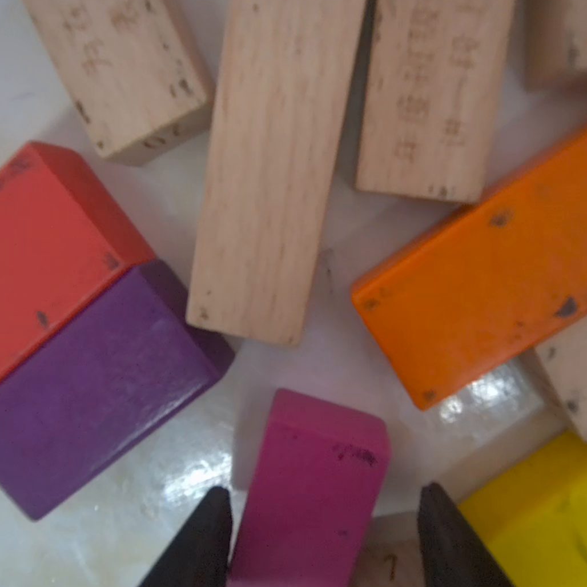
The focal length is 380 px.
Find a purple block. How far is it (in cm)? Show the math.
Position in the image: (124, 365)
Edges: (50, 338), (139, 441)
Apparent span = sqrt((139 - 50)**2 + (441 - 338)**2) = 136 px
True span ~ 2.9 cm
Distance = focal length * true span / apparent span = 380 * 2.9 / 136 = 8.1 cm
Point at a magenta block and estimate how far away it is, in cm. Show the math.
Position in the image: (318, 477)
Edges: (246, 508), (362, 539)
Apparent span = sqrt((362 - 246)**2 + (539 - 508)**2) = 120 px
True span ~ 2.7 cm
Distance = focal length * true span / apparent span = 380 * 2.7 / 120 = 8.6 cm
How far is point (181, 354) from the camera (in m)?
0.083
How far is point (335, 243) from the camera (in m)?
0.091
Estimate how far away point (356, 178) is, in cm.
7.6
